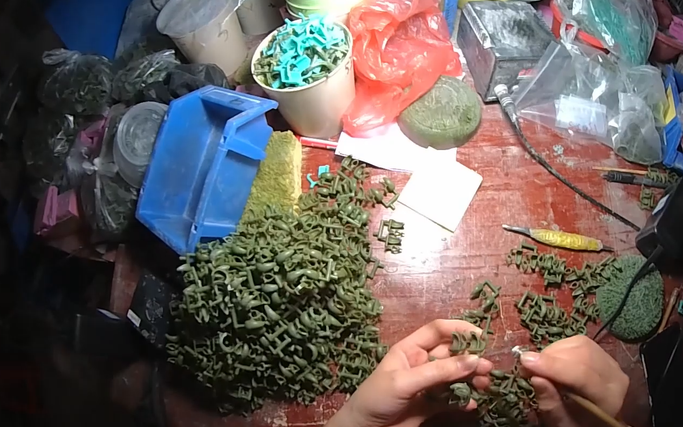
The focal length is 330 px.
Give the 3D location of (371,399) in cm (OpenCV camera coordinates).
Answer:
(1.6, 15.1, 24.1)

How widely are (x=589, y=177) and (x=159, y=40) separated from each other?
696 mm

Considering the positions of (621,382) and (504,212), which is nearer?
(621,382)

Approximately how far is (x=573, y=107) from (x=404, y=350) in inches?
14.91

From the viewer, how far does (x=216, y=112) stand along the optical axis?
377mm

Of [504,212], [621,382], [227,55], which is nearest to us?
[621,382]

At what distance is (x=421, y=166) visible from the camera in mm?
387

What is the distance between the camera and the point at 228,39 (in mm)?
447

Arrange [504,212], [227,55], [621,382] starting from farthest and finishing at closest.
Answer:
[227,55] > [504,212] > [621,382]

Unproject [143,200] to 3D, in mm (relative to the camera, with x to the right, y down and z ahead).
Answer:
(-238, -12, 343)

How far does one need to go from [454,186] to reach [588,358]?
0.249 metres

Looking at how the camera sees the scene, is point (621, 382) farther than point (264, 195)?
No

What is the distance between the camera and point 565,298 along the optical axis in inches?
12.07

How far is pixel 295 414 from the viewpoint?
0.327 meters

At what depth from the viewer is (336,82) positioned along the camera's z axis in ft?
1.112

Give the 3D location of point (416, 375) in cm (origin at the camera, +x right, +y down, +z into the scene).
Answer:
(5.2, 12.6, 23.1)

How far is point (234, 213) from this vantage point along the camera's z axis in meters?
0.355

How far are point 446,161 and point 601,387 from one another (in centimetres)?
30.1

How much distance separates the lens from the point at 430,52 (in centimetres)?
39.9

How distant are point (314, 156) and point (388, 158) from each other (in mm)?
98

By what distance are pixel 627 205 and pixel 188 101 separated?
57.6cm

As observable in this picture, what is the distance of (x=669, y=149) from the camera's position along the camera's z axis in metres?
0.289
